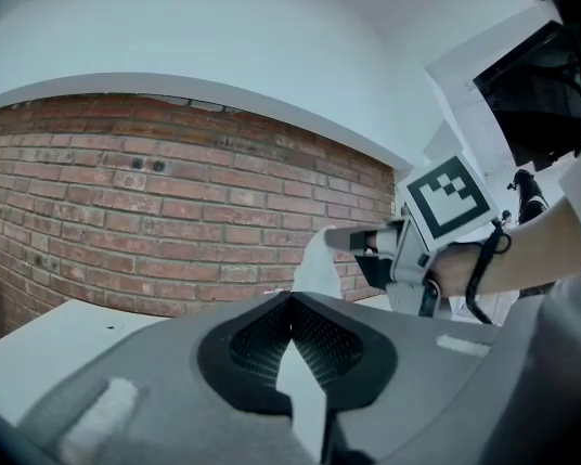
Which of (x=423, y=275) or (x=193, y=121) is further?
(x=193, y=121)

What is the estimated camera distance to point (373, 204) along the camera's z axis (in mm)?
711

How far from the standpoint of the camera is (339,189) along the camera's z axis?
0.627 m

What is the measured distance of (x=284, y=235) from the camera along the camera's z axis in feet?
1.745

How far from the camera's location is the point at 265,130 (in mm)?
494

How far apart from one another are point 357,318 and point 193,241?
0.457 m

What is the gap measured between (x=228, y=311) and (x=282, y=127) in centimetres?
61.0

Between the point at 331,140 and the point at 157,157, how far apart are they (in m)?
0.636

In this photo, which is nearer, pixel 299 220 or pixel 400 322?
pixel 400 322

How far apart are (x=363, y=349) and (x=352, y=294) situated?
0.687 meters

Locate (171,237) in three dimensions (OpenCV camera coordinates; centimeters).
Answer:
(-32.5, 2.1, 39.1)

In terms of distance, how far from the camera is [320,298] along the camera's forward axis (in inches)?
3.98

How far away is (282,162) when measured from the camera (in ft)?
1.721

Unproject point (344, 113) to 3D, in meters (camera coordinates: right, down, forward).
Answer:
(0.192, -0.412, 0.469)

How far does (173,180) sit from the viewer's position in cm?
38.7

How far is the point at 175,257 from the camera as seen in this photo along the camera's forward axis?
39.5cm

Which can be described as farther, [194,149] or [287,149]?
[287,149]

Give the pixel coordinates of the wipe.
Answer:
[318,263]
